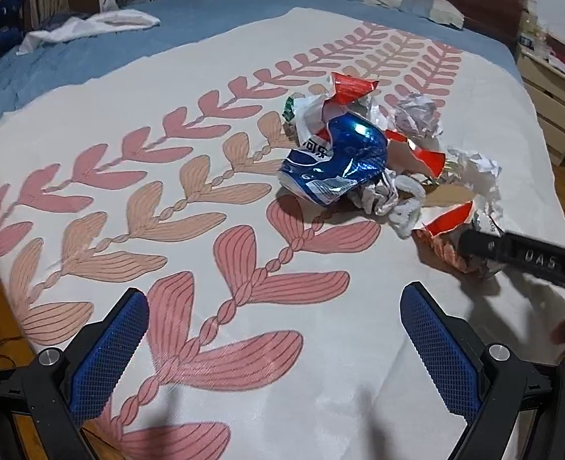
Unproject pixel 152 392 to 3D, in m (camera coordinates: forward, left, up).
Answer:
(0.149, 0.071, -0.092)

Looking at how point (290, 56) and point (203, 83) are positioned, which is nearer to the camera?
point (203, 83)

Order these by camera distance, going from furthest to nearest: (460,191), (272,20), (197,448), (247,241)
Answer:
(272,20)
(460,191)
(247,241)
(197,448)

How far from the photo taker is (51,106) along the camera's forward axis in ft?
1.403

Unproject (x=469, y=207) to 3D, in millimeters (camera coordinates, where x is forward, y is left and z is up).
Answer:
(237, -161, 17)

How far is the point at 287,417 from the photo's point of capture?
0.149 metres

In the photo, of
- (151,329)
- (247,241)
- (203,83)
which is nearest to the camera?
(151,329)

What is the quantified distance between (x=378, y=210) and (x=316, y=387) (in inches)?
6.74

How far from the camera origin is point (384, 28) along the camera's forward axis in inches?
33.07

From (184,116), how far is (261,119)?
0.111 metres

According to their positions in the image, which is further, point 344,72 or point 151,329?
point 344,72

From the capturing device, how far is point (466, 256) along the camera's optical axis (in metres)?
0.224

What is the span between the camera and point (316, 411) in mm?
153

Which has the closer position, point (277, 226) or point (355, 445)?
point (355, 445)

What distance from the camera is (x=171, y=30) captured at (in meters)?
0.812

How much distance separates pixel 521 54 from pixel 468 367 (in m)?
1.850

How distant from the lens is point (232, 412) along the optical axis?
0.148 meters

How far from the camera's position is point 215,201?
294 mm

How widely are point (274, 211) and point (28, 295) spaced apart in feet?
0.741

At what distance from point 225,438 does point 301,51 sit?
737 millimetres

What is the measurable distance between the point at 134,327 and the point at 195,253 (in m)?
0.141

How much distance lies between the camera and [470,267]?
9.07 inches

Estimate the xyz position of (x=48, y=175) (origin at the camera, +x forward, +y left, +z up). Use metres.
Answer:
(0.288, 0.270, 0.059)
